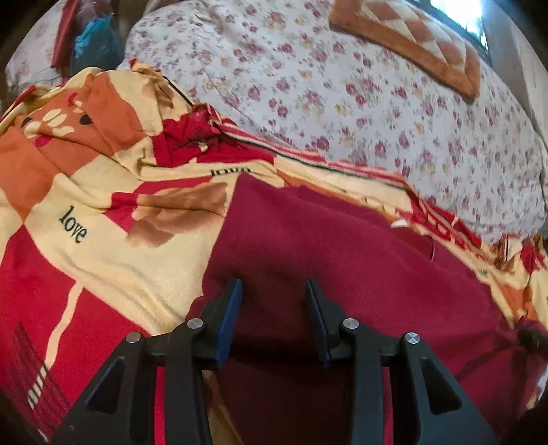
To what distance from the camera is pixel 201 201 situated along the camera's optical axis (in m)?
0.20

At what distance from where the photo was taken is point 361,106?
12.66 inches

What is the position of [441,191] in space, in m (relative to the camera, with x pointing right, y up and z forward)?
(0.351, 0.080, 0.335)

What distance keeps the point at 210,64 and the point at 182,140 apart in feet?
0.69

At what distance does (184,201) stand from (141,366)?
0.555 ft

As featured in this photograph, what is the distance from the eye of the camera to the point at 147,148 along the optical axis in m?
0.25

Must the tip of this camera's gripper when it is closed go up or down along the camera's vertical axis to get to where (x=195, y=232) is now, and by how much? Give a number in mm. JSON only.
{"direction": "up", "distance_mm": 32}

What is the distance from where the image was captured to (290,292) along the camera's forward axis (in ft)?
0.39

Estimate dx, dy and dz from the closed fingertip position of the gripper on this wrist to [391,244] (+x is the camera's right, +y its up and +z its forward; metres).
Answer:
(0.097, 0.023, 0.023)

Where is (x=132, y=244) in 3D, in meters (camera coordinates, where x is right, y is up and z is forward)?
(-0.124, -0.013, 0.153)

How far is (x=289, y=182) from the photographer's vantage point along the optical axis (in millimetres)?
292

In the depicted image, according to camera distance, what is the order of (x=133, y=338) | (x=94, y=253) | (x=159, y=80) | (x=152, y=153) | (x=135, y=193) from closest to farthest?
(x=133, y=338) → (x=94, y=253) → (x=135, y=193) → (x=152, y=153) → (x=159, y=80)

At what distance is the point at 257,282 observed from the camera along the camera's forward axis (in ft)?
0.40

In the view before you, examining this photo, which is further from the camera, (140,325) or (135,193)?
(135,193)

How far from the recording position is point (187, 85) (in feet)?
1.10

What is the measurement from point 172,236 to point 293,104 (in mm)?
315

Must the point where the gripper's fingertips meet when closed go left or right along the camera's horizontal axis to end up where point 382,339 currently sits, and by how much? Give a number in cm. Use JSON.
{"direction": "right", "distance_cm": 4.2}

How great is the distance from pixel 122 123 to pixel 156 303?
0.907 ft

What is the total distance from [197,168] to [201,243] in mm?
160

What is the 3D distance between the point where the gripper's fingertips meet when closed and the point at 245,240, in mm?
34

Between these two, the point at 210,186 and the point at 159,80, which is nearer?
the point at 210,186

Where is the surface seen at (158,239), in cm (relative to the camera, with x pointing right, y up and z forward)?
(-9.8, -0.8, 15.9)

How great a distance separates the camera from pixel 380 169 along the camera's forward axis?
34.4cm

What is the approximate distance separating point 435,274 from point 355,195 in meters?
0.21

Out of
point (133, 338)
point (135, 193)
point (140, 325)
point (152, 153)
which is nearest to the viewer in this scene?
point (133, 338)

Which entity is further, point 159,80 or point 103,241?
point 159,80

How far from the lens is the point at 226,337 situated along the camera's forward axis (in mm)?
77
